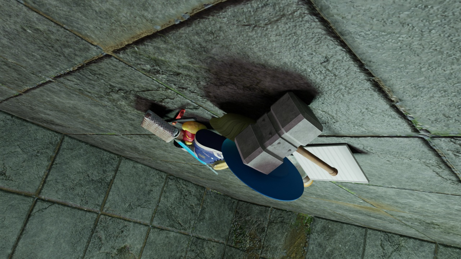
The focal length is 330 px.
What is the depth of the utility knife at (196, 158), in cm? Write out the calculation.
Edges: (175, 139), (217, 174)
Real span across the line of sight ≈ 19.8 cm
Span in pixels = √((217 − 175)² + (174 − 139)²) = 55 px
Distance = focal length × real span / span in pixels = 330 × 19.8 / 55 = 118.8 cm
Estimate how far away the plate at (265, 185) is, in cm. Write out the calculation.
Edges: (223, 159), (303, 185)
Real span across the line of sight ≈ 20.2 cm
Span in pixels = √((303 − 223)² + (185 − 159)²) = 84 px
Distance = focal length × real span / span in pixels = 330 × 20.2 / 84 = 79.4 cm
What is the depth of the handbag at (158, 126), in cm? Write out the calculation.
Edges: (143, 117), (175, 138)
Real span across the line of sight ≈ 12.8 cm
Span in pixels = √((175 − 143)² + (138 − 117)²) = 38 px
Distance = focal length × real span / span in pixels = 330 × 12.8 / 38 = 111.2 cm
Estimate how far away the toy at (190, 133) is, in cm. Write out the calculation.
Edges: (184, 143), (203, 124)
Real span across the line of sight ≈ 9.1 cm
Span in pixels = √((203 − 184)² + (143 − 124)²) = 27 px
Distance = focal length × real span / span in pixels = 330 × 9.1 / 27 = 111.2 cm
